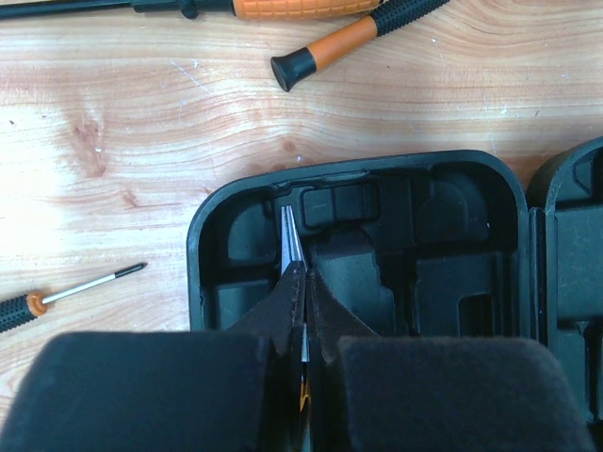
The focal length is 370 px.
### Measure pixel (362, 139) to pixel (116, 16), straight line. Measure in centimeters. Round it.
Roughly 12 centimeters

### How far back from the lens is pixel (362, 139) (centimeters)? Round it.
Roughly 18 centimeters

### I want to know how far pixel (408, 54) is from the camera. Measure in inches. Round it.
Roughly 7 inches

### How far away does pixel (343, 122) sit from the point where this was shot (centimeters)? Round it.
Roughly 18 centimeters

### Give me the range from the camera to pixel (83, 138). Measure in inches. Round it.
Roughly 7 inches

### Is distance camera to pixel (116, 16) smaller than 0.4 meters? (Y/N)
Y

